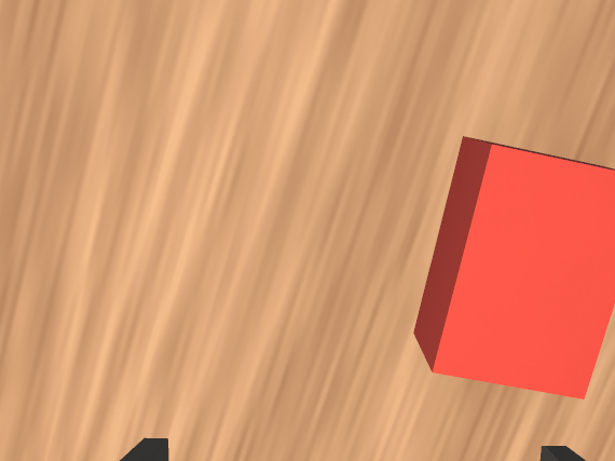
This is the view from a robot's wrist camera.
> Give the horizontal offset in the image from the fingertips to the point at 167,132. A rough figure will do. Tell me briefly.
4 centimeters to the left, more or less.
> Give the horizontal offset in the image from the fingertips to the block. A rough figure will do. Tell me briefly.
4 centimeters to the right, more or less.
> The point at 349,62: offset from the fingertips, in the hand frame? A rough figure will do. Tell me briefly.
That's 0 centimeters to the left, 8 centimeters up and 3 centimeters forward.
